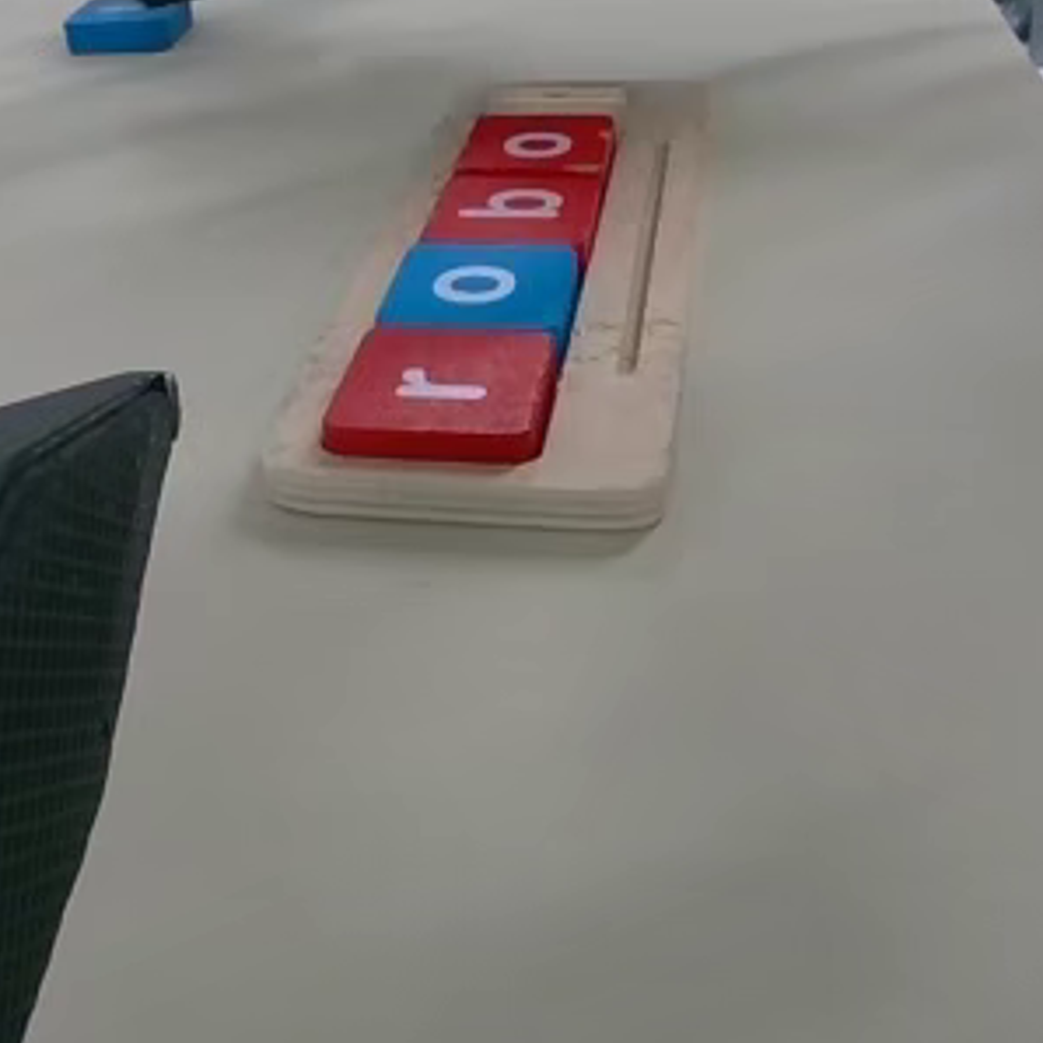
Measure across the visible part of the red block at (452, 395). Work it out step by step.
True size ≈ 3.1 cm
Edge pixels: (338, 391), (552, 399)
Size in pixels = √((552 − 338)² + (399 − 391)²) = 214 px
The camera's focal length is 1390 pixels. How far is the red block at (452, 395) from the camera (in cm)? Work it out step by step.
Distance = focal length × true size ÷ size in pixels = 1390 × 3.1 ÷ 214 = 20.1 cm
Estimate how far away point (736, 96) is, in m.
0.319
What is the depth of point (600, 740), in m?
0.153
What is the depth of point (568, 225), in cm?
24.7
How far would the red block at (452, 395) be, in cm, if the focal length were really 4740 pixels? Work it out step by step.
Distance = focal length × true size ÷ size in pixels = 4740 × 3.1 ÷ 214 = 68.7 cm
